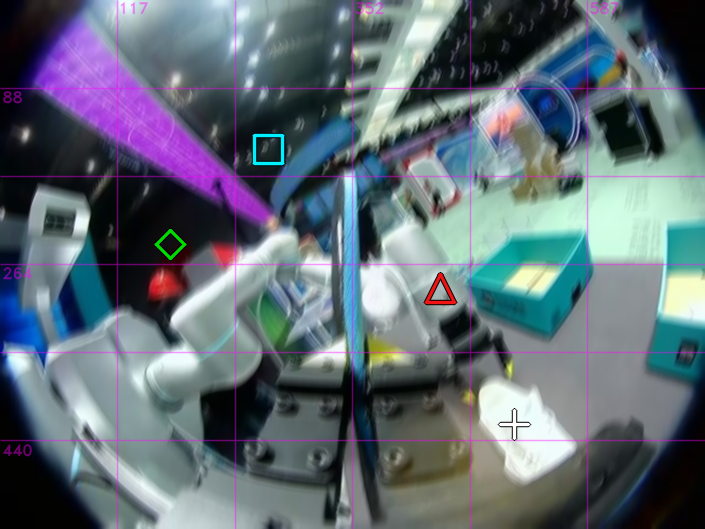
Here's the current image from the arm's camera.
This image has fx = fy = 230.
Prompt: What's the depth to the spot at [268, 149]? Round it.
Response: It's roughly 735 centimeters from the lens.

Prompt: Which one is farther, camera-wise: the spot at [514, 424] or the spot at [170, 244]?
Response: The spot at [170, 244], by depth.

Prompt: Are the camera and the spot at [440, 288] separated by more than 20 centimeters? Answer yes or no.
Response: Yes

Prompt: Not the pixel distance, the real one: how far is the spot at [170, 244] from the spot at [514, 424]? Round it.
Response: approx 838 centimeters

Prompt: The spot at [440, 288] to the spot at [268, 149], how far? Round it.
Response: About 861 centimeters.

